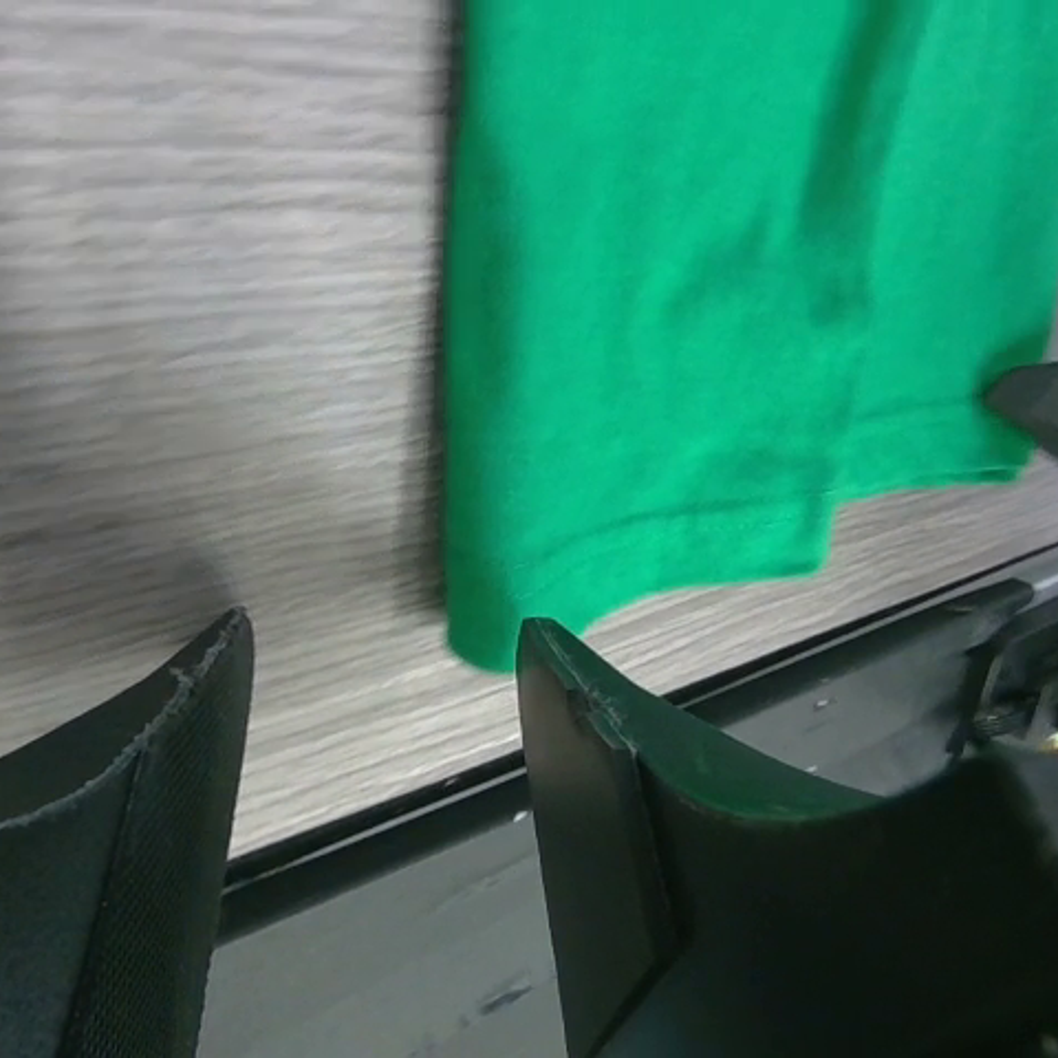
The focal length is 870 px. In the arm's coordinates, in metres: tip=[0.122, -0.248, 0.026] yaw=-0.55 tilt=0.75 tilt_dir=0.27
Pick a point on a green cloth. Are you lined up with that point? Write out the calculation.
Green cloth: at (757, 232)
Going straight down, the gripper lands at: (347, 607)
Offset right in the picture ≈ 0.091 m
Offset up in the picture ≈ 0.066 m
Picture right, in the arm's axes = (cos(yaw), sin(yaw)) = (cos(-0.55), sin(-0.55)) = (0.853, -0.523)
Picture up, in the arm's axes = (-sin(yaw), cos(yaw)) = (0.523, 0.853)
Move = offset right * picture right + offset up * picture up = 0.091 * (0.853, -0.523) + 0.066 * (0.523, 0.853) = (0.112, 0.009) m
New position = tip + move = (0.122, -0.248) + (0.112, 0.009) = (0.234, -0.239) m
Distance to move = sqrt(0.112^2 + 0.009^2) = 0.112 m
Lined up (within 0.02 m)? 0.112 >= 0.02, so no
